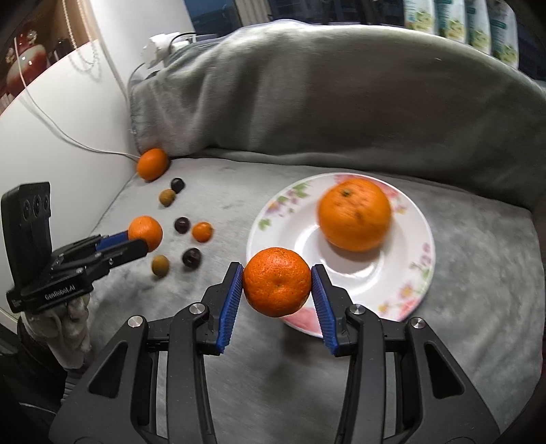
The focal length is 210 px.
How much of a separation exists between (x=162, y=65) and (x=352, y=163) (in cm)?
45.3

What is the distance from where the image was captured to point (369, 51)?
0.498ft

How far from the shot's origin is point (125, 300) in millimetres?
220

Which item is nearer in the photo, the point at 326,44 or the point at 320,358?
the point at 320,358

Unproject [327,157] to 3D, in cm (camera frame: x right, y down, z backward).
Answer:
(7.7, -8.5, -29.4)

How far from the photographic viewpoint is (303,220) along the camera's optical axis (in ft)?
0.762

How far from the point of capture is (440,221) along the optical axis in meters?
0.192

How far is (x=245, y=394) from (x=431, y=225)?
0.259 meters

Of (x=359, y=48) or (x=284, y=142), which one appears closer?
(x=359, y=48)

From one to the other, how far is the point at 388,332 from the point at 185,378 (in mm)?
76

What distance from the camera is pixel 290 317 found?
0.152 m

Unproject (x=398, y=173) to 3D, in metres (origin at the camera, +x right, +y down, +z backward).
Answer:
(0.173, -0.059, -0.255)

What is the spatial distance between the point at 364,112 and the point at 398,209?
0.121 metres

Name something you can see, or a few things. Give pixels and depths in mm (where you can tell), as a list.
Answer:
- small orange kumquat-like fruit (203,231): 251 mm
- heaped grey blanket (341,95): 206 mm
- tan round fruit (159,266): 230 mm
- grey plush cover (477,308)
- big orange (153,164): 377 mm
- white floral-edged plate (414,273): 149 mm

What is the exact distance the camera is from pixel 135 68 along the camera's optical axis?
1.119 feet

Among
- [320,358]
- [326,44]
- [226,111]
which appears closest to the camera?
[320,358]

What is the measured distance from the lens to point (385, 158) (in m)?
0.253

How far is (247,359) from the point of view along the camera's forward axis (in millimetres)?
155
